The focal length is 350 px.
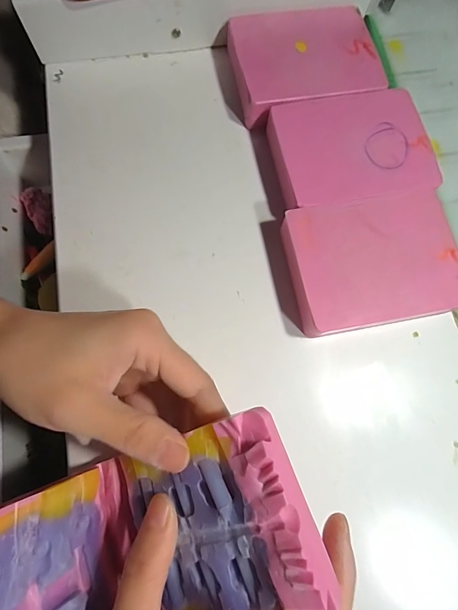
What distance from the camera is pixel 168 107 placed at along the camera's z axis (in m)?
0.263

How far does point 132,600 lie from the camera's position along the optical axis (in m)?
0.139

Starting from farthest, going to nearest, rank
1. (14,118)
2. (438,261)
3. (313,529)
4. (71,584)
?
(14,118), (438,261), (71,584), (313,529)

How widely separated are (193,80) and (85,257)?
0.161 metres

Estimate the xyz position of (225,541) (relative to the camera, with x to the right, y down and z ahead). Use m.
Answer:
(-0.001, 0.097, 0.145)

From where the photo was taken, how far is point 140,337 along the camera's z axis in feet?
0.517

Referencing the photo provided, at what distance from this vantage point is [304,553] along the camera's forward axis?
0.416 feet

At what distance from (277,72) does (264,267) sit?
0.447 ft

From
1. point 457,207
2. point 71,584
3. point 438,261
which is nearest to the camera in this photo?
point 71,584

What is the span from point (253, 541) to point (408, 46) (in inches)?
14.25

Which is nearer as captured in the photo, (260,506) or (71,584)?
(260,506)

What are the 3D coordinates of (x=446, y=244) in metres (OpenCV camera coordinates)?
(0.136, -0.038, 0.221)

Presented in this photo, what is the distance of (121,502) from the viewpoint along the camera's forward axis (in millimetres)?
181

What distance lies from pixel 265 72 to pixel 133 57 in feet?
0.360

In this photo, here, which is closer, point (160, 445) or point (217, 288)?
point (160, 445)

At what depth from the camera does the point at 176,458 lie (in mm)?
149

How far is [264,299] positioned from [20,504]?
16.3 centimetres

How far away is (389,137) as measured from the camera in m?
0.238

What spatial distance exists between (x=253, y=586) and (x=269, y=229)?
0.197m

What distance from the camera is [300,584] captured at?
0.414 ft

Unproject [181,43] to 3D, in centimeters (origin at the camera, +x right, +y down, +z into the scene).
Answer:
(-3.7, -20.2, 27.2)

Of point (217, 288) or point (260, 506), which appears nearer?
point (260, 506)

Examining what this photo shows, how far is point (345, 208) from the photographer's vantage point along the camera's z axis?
221 millimetres
